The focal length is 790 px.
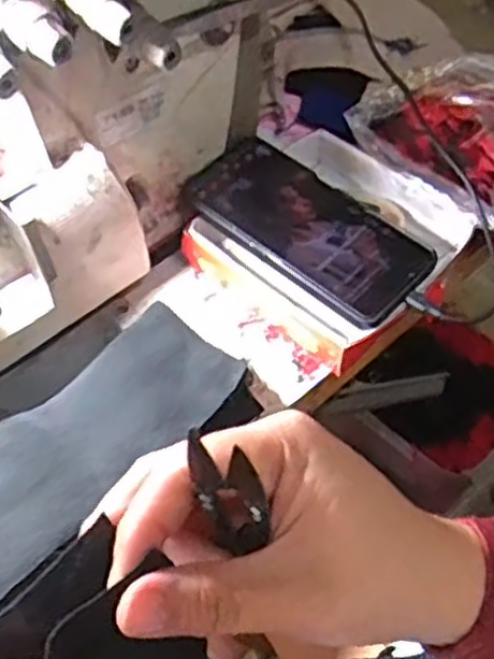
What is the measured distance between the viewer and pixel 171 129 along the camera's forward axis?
1.664 ft

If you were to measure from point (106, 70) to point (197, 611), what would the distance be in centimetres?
32.1

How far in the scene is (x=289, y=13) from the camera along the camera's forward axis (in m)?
0.684

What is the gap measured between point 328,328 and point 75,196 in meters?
0.172

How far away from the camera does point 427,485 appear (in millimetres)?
1022

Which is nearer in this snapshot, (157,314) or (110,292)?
(157,314)

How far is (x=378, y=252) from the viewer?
1.675 feet

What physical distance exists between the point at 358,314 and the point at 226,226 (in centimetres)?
10.8

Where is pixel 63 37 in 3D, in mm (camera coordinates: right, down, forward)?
(-83, -132, 371)

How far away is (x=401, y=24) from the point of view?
2.319 ft

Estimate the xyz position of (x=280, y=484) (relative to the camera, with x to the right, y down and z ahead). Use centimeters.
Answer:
(1.0, 4.8, 23.9)

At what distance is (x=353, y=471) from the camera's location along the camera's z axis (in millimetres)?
247

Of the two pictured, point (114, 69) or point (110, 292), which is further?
point (110, 292)

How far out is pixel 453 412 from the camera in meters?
1.065

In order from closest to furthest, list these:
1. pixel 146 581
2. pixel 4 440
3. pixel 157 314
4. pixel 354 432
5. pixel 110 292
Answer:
pixel 146 581, pixel 4 440, pixel 157 314, pixel 110 292, pixel 354 432

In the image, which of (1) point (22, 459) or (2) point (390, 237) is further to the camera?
(2) point (390, 237)

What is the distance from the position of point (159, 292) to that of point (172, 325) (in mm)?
107

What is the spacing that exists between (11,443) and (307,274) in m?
0.210

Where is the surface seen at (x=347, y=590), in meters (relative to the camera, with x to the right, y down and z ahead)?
(0.030, 0.079, 0.233)

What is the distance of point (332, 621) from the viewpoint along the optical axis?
23.2 centimetres

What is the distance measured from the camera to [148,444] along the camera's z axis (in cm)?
40.8

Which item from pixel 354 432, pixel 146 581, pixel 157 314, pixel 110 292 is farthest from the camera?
pixel 354 432

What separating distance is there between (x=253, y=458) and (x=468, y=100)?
1.383 ft
